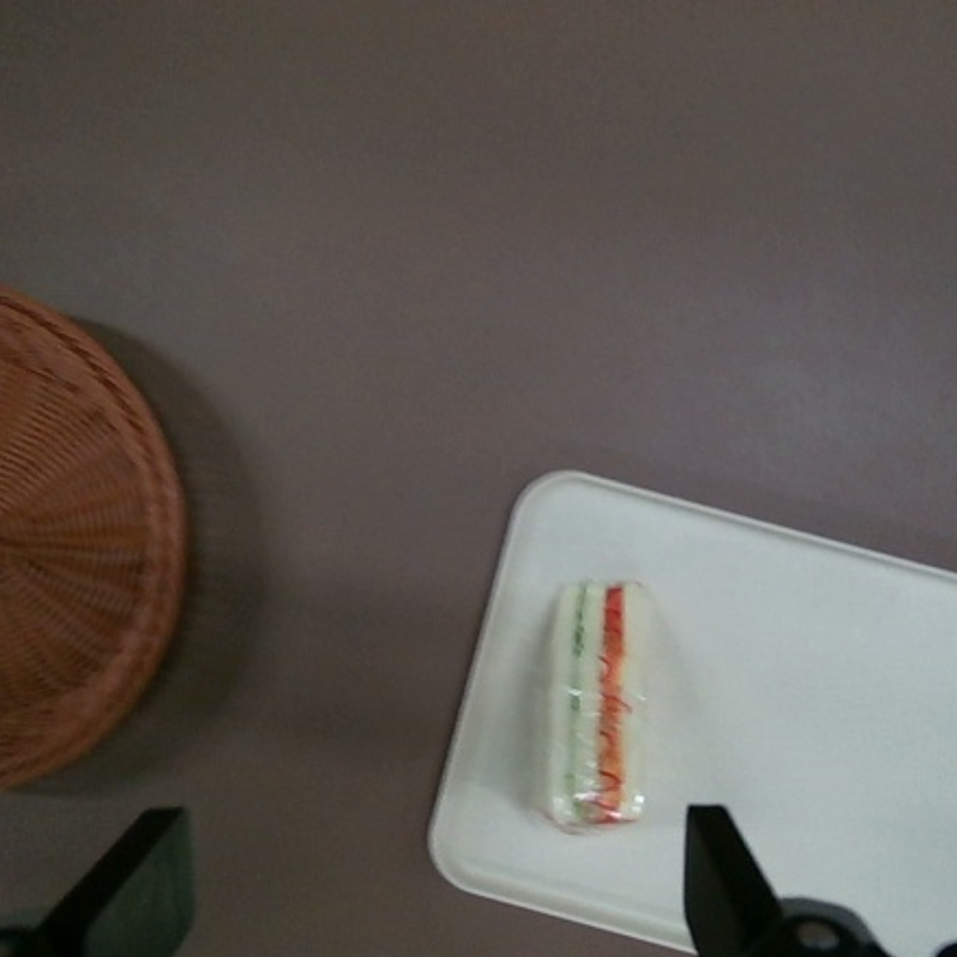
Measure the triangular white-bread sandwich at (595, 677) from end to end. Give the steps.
Real size ≈ 13.7 cm
Opposite edges: (592, 825), (597, 586)
Apparent size = sqrt((597 - 592)^2 + (825 - 586)^2) = 239 px
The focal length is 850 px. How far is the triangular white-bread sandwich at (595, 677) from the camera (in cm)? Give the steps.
Depth = focal length * real size / apparent size = 850 * 13.7 / 239 = 48.7 cm
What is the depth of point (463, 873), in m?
0.522
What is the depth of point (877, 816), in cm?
50.8
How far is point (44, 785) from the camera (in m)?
0.532
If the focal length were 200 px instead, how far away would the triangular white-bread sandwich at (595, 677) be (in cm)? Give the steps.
Depth = focal length * real size / apparent size = 200 * 13.7 / 239 = 11.5 cm
